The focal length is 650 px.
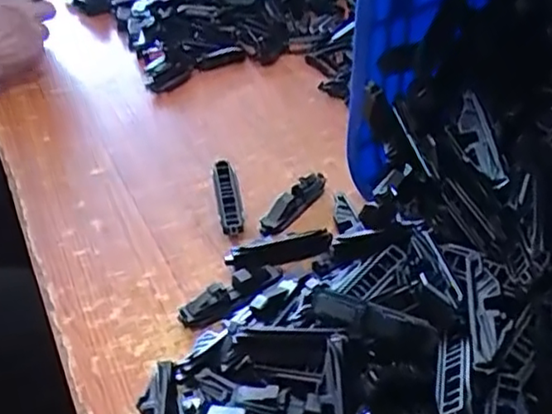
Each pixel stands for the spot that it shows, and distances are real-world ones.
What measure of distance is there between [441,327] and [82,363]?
0.227 m

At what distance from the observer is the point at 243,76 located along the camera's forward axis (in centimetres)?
70.9

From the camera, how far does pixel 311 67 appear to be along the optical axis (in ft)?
2.344

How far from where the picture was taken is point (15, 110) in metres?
0.675

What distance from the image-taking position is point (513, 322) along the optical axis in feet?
1.142

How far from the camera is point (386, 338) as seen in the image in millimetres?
365

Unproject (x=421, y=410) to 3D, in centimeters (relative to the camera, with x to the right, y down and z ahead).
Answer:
(7.4, 10.3, 32.9)

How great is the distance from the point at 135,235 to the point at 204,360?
0.473 ft

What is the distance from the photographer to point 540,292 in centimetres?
35.0

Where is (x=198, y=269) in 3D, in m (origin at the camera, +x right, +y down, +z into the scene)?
(-0.058, 0.046, 0.486)

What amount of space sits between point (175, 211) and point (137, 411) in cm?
18.5

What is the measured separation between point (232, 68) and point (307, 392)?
1.454ft

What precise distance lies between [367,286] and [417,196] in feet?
0.363

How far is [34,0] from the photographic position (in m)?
0.711

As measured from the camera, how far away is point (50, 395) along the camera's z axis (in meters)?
0.745

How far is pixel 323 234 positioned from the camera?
1.598 ft

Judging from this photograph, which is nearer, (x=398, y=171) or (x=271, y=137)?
(x=398, y=171)

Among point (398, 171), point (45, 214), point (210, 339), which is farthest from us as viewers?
point (45, 214)

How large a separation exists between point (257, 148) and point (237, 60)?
6.61 inches

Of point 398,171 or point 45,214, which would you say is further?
point 45,214

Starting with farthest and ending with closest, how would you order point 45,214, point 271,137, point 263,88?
point 263,88 > point 271,137 > point 45,214

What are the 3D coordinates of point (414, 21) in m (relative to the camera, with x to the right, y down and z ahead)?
(0.102, -0.137, 0.477)

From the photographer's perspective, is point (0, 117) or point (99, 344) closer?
point (99, 344)
